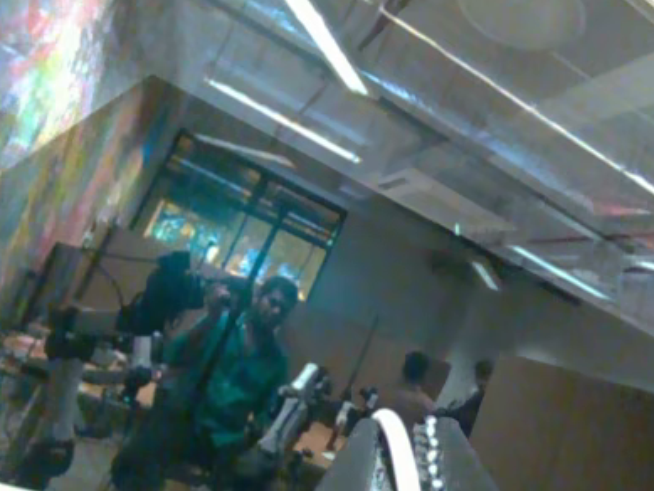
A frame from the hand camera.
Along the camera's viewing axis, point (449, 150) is 2.26 m out.
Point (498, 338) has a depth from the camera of 2.47 m.
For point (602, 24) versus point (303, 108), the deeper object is point (303, 108).
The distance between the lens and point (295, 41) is 2.06 m.
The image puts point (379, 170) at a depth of 2.49 m.
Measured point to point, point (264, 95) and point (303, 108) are 0.17 m apart.
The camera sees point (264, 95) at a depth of 2.36 m.
